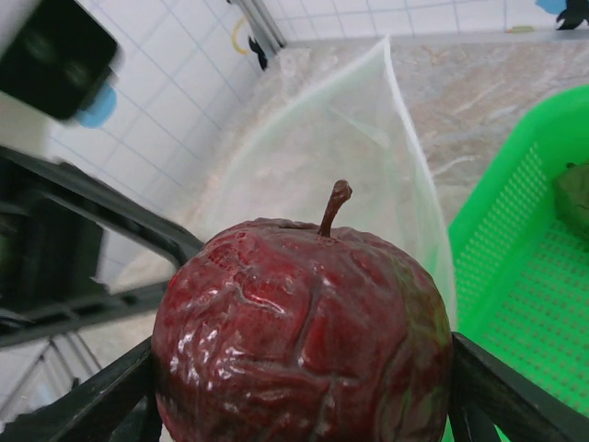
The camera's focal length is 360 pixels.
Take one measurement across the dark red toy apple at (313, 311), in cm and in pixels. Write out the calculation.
Physical span ~ 6.6 cm
Edges: (157, 311), (445, 311)
Span in the image = 445 - 157 = 288 px
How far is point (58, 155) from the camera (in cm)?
59.6
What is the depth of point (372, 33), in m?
0.676
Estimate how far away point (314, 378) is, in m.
0.065
